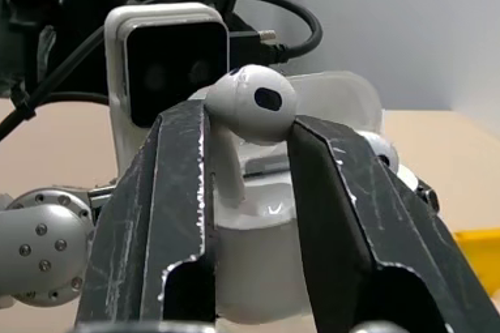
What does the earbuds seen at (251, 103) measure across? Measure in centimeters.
1.7 cm
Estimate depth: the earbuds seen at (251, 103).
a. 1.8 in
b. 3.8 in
b
